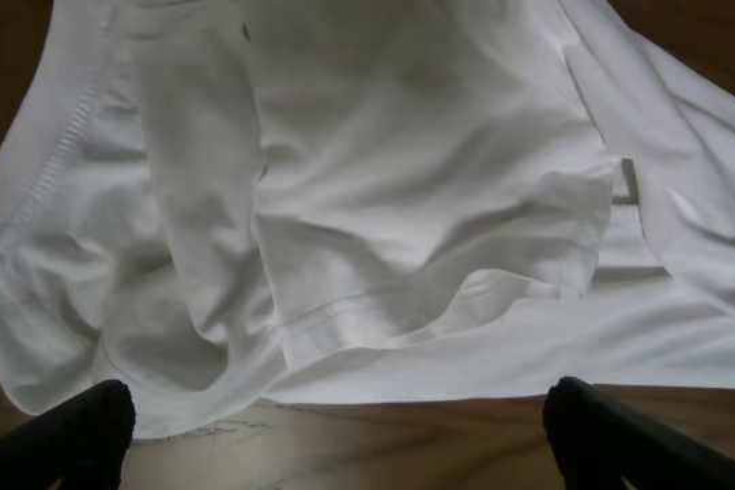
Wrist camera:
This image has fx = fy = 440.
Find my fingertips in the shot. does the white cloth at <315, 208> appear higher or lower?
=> Higher
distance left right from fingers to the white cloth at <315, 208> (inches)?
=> Left 0.4 in
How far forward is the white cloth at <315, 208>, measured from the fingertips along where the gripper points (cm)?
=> ~11.7 cm
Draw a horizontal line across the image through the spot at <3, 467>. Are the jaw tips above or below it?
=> Above
